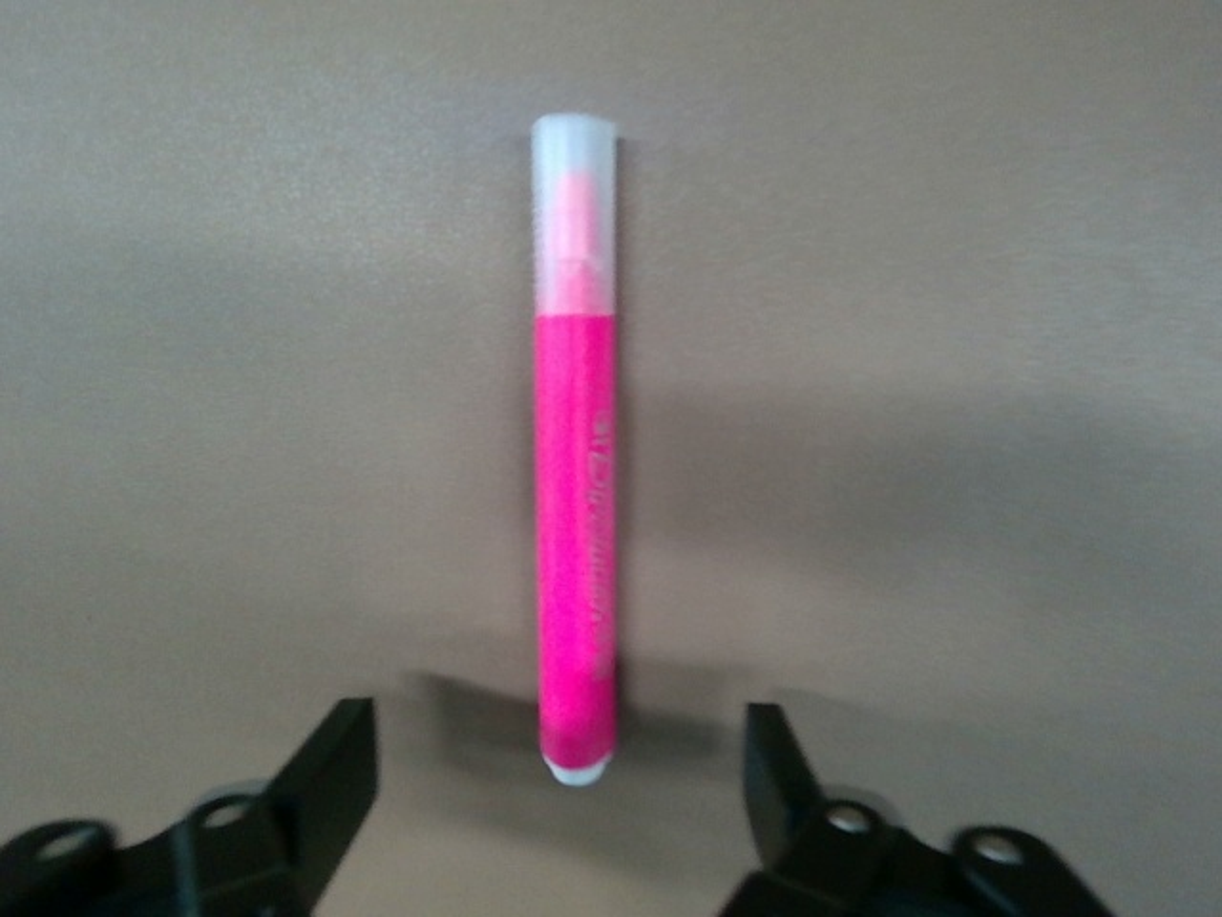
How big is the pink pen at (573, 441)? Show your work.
Physical span ≈ 13.2 cm
Edges: (573, 115), (573, 784)
Span in the image = 784 − 115 = 669 px
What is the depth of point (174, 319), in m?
0.16
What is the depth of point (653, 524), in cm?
15.4
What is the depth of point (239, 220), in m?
0.15
